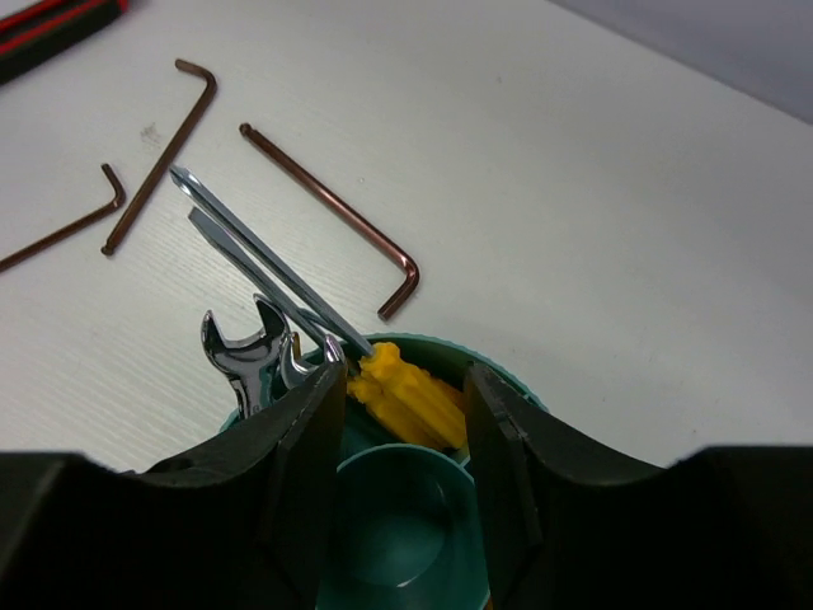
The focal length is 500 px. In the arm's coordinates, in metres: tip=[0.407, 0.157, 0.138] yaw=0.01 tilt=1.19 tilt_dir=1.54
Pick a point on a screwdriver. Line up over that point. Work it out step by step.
Screwdriver: pixel (408, 400)
Where the gripper would land: (392, 397)
Error right in the image ≈ 0.006 m
Error up in the image ≈ -0.001 m
Image right, in the arm's axes = (cos(yaw), sin(yaw)) = (cos(0.01), sin(0.01)) = (1.000, 0.010)
Image up, in the arm's axes = (-sin(yaw), cos(yaw)) = (-0.010, 1.000)
Move = error right × image right + error up × image up = 0.006 × (1.000, 0.010) + (-0.001) × (-0.010, 1.000) = (0.006, -0.001) m
Goal = tip + move = (0.407, 0.157) + (0.006, -0.001) = (0.413, 0.156) m
Distance to move = √(0.006² + (-0.001)²) = 0.006 m
Lined up to begin with (within 0.02 m)? 0.006 < 0.02, so yes
